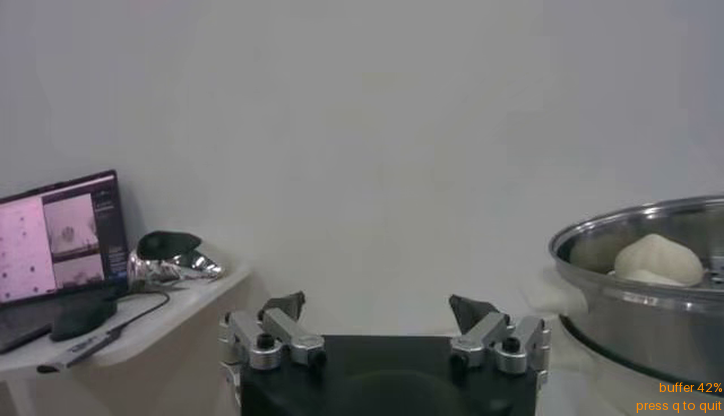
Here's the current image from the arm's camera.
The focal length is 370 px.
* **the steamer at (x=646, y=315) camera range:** 261 millimetres.
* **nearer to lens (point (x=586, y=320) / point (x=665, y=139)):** Point (x=586, y=320).
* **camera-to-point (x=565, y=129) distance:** 654 millimetres.
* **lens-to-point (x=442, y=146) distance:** 697 millimetres.
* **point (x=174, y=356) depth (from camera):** 849 millimetres.
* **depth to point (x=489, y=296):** 714 millimetres.
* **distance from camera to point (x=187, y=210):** 804 millimetres.
